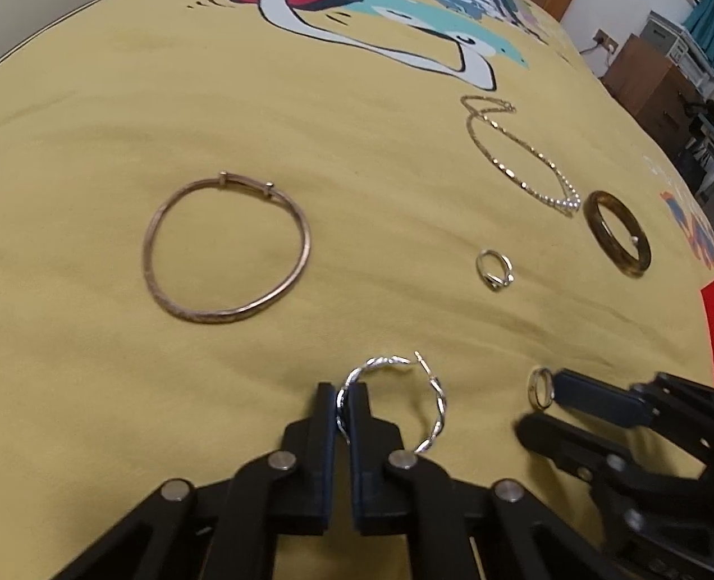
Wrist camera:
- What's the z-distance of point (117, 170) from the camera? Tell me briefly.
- Judging by eye, point (117, 170) is 139mm from the camera.
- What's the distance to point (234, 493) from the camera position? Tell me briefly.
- The camera is separated from point (234, 493) by 63mm.
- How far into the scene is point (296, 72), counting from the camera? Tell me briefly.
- The camera is separated from point (296, 72) by 206mm.
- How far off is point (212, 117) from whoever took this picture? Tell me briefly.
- Point (212, 117) sits 167mm from the camera.
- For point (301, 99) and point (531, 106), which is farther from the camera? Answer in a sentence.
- Depth comparison of point (301, 99) and point (531, 106): the farther is point (531, 106).
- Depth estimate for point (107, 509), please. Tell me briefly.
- The distance between the lens and point (107, 509) is 75mm.
